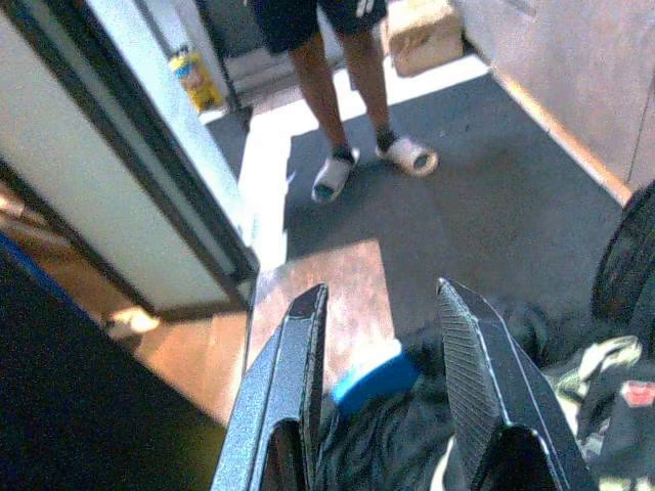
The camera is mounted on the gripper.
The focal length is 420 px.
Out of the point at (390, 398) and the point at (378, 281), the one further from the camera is the point at (378, 281).
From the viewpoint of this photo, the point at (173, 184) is 94.8 cm away.
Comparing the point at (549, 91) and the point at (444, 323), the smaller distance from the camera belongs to the point at (444, 323).
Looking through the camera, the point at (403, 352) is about 36.0 cm away.
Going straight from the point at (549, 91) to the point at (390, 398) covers 110.0 cm.
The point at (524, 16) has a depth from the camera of 113.9 cm.
